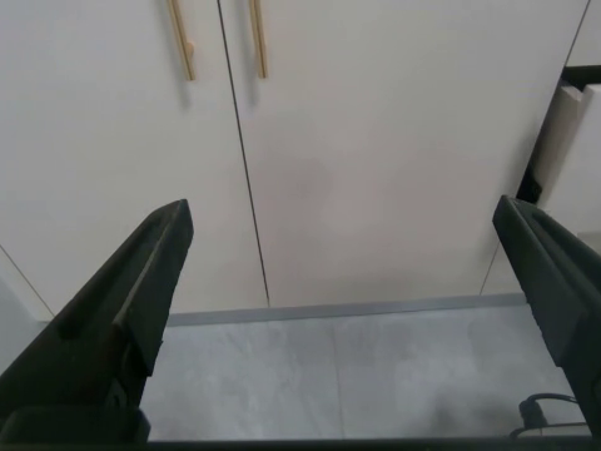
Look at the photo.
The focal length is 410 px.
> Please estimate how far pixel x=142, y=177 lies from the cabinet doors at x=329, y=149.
31.4 cm
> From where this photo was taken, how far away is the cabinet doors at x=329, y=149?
67.3 cm
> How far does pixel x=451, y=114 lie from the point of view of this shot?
63.0 cm
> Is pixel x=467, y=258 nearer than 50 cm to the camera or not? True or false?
false
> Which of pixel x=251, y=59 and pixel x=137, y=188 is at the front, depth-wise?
pixel x=251, y=59
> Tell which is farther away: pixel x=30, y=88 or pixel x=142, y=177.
pixel x=142, y=177
